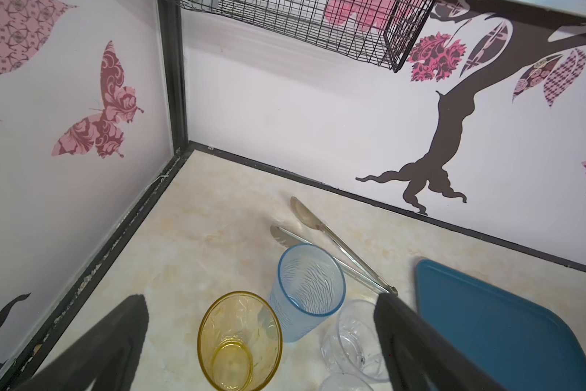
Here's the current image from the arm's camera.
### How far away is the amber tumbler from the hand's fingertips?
roughly 303 mm

